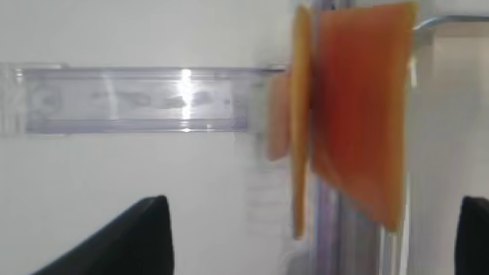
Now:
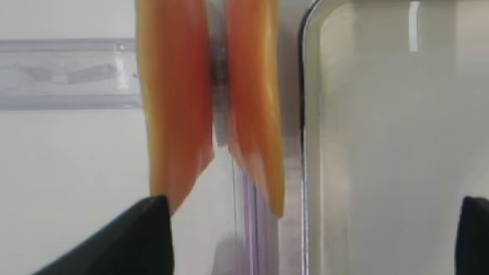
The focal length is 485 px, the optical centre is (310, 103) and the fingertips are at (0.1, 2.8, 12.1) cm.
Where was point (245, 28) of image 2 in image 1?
[369, 67]
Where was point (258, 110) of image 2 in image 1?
[383, 138]
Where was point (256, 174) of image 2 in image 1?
[361, 193]
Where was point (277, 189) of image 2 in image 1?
[397, 206]
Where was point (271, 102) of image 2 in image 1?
[399, 132]
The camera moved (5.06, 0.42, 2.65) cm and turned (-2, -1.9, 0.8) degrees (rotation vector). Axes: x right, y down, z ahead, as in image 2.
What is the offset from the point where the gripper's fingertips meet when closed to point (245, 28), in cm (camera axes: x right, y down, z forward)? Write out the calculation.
Match in image 1: (369, 67)
Lens distortion: small
Without the rotation = (369, 67) rotated by (2, 1.9, -0.8) degrees = (385, 49)
Shift in x = 385 − 245 = 140 px
Pixels from centre = 385 − 310 = 75 px
Depth = (focal length × move right − pixels from centre × move ahead) ÷ shift = (485 × 5.06 − 75 × 2.65) ÷ 140 = (2454.1 − 198.75) ÷ 140 = 2255.35 ÷ 140 = 16.1 cm
Right of the camera = (x − centre x) × depth ÷ focal length = (245 − 310) × 16.1 ÷ 485 = -2.2 cm
Down from the camera = (y − centre y) × depth ÷ focal length = (28 − 103) × 16.1 ÷ 485 = -2.5 cm
From the fingertips = (right, down, depth) − fingertips = (-2.2, -2.5, 16.1) − (0.1, 2.8, 12.1) = (-2.3, -5.3, 4.0) cm
Between the fingers? no
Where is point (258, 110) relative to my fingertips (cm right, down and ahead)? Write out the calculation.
Match in image 1: (383, 138)
Lens distortion: small
Without the rotation = (383, 138) rotated by (2, 1.9, -0.8) degrees = (400, 120)
Shift in x = 400 − 258 = 142 px
Pixels from centre = 400 − 310 = 90 px
Depth = (focal length × move right − pixels from centre × move ahead) ÷ shift = (485 × 5.06 − 90 × 2.65) ÷ 142 = (2454.1 − 238.5) ÷ 142 = 2215.6 ÷ 142 = 15.6 cm
Right of the camera = (x − centre x) × depth ÷ focal length = (258 − 310) × 15.6 ÷ 485 = -1.7 cm
Down from the camera = (y − centre y) × depth ÷ focal length = (110 − 103) × 15.6 ÷ 485 = 0.2 cm
From the fingertips = (right, down, depth) − fingertips = (-1.7, 0.2, 15.6) − (0.1, 2.8, 12.1) = (-1.8, -2.6, 3.5) cm
Between the fingers? no
